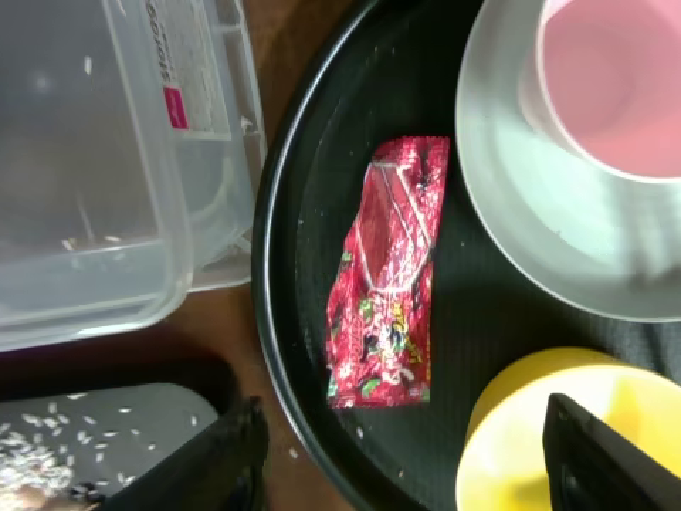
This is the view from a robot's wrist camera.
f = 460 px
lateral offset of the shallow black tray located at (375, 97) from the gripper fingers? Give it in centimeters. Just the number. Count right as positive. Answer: -1.6
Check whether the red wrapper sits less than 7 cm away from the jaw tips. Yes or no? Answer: no
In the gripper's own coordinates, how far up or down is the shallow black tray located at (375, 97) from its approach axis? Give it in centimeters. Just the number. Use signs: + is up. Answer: 4.4
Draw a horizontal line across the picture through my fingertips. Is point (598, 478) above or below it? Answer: below
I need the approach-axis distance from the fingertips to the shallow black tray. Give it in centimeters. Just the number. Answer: 15.4
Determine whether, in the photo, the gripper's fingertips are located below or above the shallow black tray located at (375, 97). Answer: below
